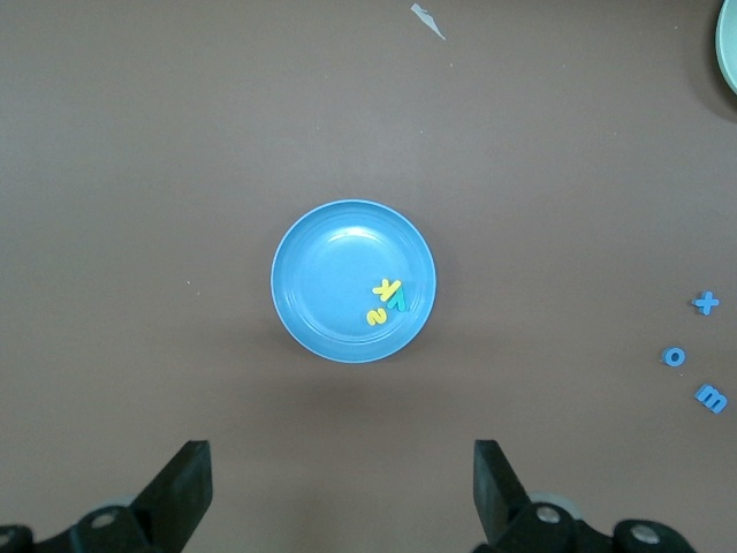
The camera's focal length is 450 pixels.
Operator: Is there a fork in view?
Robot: No, there is no fork in view.
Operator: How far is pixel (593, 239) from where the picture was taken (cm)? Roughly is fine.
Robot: 55 centimeters
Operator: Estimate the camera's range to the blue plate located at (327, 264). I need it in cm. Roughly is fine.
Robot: 55 centimeters
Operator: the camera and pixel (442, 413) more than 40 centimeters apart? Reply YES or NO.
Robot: YES
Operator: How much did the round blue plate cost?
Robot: Can't tell from the photo
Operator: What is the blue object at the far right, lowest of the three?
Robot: A letter m
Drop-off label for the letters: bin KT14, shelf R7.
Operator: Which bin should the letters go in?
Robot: KT14
